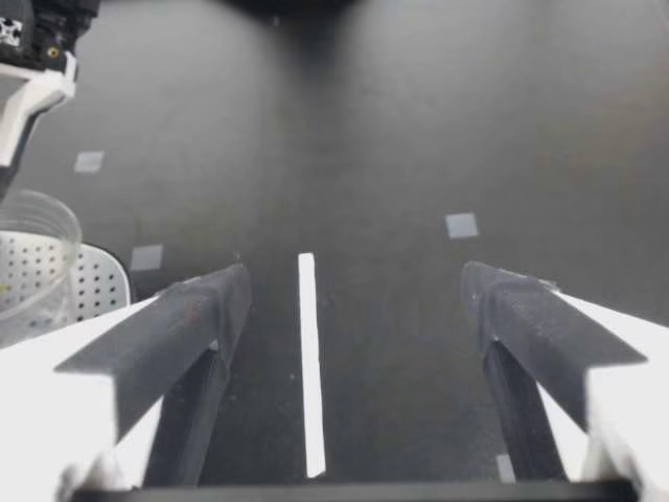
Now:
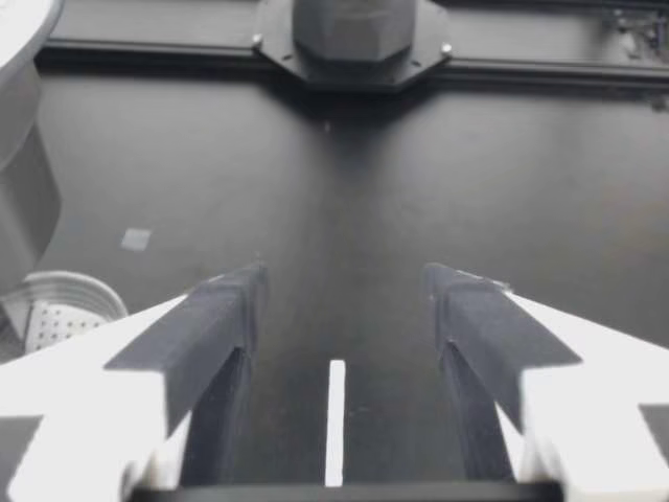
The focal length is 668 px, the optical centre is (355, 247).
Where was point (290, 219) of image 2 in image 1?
[246, 120]
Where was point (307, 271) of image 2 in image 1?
[268, 170]
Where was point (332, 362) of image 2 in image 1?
[300, 255]
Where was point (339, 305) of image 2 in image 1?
[303, 200]
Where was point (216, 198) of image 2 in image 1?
[168, 109]
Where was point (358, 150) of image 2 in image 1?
[311, 39]
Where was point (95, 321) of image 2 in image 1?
[52, 246]
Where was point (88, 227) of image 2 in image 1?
[39, 156]
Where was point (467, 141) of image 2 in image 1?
[428, 15]
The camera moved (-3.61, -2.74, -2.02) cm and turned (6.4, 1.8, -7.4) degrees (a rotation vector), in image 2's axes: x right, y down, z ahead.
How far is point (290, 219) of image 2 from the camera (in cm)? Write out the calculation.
Match in image 1: (246, 120)
Lens distortion: small
With the camera's turn undone = (246, 120) rotated by (-6.4, -1.8, 7.4) degrees = (239, 181)
Disparity in x = 239 − 290 = -51 px
Pixels from centre = 239 − 355 = -116 px
Depth = (focal length × move right − pixels from centre × move ahead) ÷ disparity = (668 × (-3.61) − (-116) × (-2.02)) ÷ (-51) = (-2411.48 − 234.32) ÷ (-51) = -2645.8 ÷ (-51) = 51.9 cm
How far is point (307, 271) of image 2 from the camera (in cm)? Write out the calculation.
Match in image 1: (268, 170)
Lens distortion: small
With the camera's turn undone = (268, 170) rotated by (-6.4, -1.8, 7.4) degrees = (253, 233)
Disparity in x = 253 − 307 = -54 px
Pixels from centre = 253 − 355 = -102 px
Depth = (focal length × move right − pixels from centre × move ahead) ÷ disparity = (668 × (-3.61) − (-102) × (-2.02)) ÷ (-54) = (-2411.48 − 206.04) ÷ (-54) = -2617.52 ÷ (-54) = 48.5 cm
